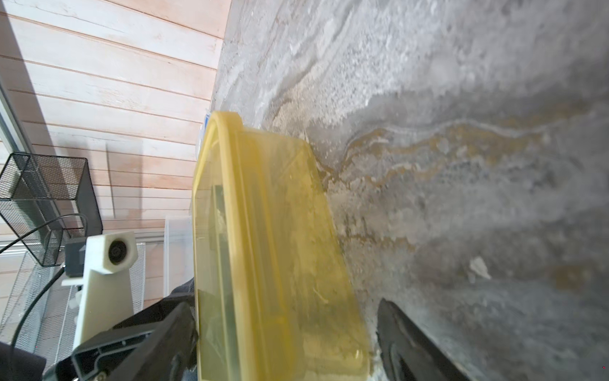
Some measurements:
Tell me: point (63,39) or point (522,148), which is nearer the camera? Point (522,148) is the nearer one.
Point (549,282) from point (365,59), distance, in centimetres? ~11.8 cm
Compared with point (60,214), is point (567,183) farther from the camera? No.
